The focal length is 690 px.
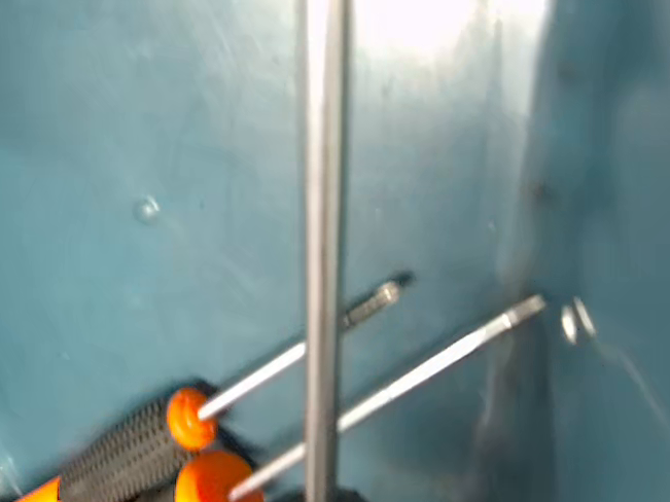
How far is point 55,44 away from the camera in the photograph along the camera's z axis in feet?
0.353

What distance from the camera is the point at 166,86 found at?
10.6 cm

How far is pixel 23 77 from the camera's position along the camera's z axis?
0.112 m

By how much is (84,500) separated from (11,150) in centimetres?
6.7

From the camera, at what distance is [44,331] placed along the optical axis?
0.136 metres

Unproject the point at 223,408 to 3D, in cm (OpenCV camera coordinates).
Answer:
(-2.1, 2.8, 12.8)

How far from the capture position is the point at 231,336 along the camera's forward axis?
0.400 feet

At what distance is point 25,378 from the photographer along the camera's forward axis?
0.144 meters

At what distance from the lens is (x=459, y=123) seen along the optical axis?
95mm

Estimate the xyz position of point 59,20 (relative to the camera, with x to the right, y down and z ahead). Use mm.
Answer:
(-42, -33, 106)

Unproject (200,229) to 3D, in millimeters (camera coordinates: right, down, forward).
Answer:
(-23, -3, 115)

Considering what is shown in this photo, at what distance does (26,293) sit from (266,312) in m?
0.052

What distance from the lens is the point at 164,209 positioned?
11.5 cm

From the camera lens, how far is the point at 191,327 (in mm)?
124
